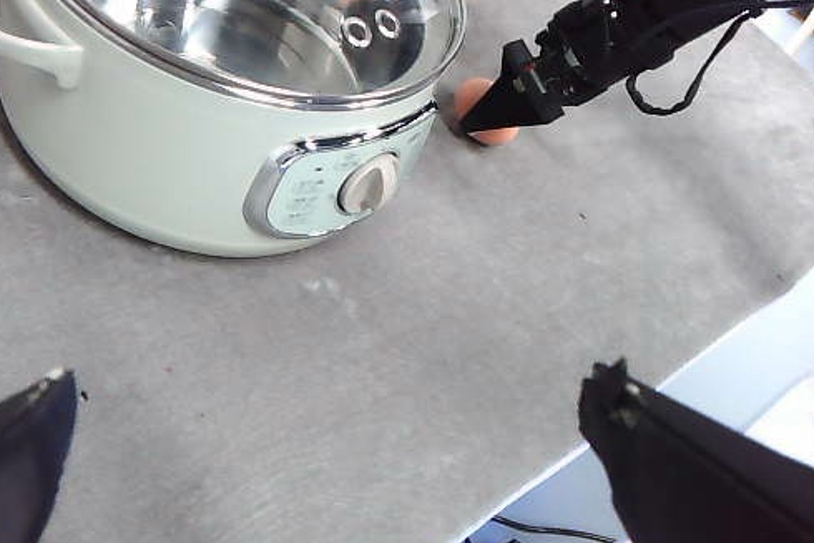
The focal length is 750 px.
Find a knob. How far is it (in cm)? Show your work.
Location: (366, 190)
Edges: (346, 211), (398, 159)
Apparent span = √((398 - 346)² + (211 - 159)²) = 74 px
Physical span ≈ 3.8 cm
Distance from the camera = focal length × physical span / apparent span = 750 × 3.8 / 74 = 38.5 cm
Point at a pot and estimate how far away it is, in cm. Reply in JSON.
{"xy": [251, 110], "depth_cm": 33.2}
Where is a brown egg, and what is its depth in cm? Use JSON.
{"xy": [474, 88], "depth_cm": 58.2}
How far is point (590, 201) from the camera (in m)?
0.60
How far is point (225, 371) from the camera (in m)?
0.40
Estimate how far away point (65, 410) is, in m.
0.13
